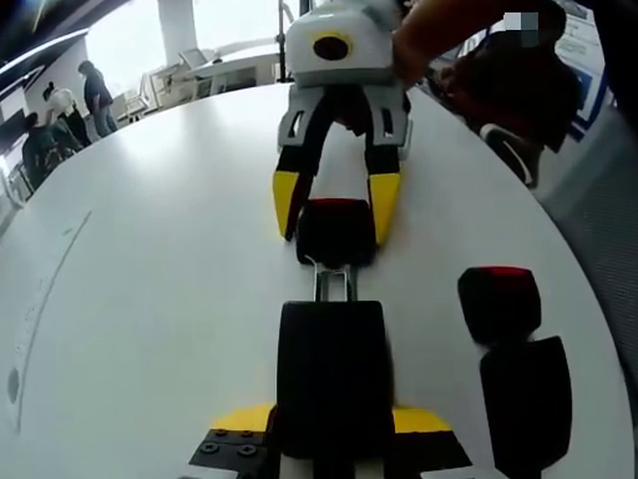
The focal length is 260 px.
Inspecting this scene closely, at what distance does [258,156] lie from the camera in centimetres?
27.6

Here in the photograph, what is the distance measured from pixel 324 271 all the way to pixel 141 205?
0.211 m

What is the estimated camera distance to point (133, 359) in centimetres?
12.5

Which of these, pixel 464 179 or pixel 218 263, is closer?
pixel 218 263

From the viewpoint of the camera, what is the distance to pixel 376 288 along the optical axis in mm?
159

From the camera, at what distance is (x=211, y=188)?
0.238 metres

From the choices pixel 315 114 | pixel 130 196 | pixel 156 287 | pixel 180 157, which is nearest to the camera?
pixel 156 287

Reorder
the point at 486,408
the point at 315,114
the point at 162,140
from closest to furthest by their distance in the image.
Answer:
the point at 486,408 → the point at 315,114 → the point at 162,140

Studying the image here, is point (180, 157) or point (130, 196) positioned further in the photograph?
point (180, 157)

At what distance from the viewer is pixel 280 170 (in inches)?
7.52

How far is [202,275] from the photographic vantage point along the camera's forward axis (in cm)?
16.9

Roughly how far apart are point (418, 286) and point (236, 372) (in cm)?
12.2

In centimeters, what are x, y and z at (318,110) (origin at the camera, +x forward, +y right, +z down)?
(19.7, -0.1, -10.6)

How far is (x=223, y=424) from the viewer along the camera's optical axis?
0.072 metres

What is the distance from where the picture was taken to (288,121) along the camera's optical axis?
19.9 cm

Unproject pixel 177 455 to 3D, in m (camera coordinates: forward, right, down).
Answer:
(0.088, -0.077, 0.109)

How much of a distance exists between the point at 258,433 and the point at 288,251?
0.410 ft

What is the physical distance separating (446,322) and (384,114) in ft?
0.501

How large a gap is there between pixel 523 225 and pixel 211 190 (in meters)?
0.307

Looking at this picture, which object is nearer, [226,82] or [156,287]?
[156,287]

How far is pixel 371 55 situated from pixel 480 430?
25.6 cm

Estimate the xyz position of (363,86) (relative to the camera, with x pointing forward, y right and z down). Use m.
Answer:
(0.188, 0.034, -0.126)

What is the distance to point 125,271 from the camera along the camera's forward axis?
173mm
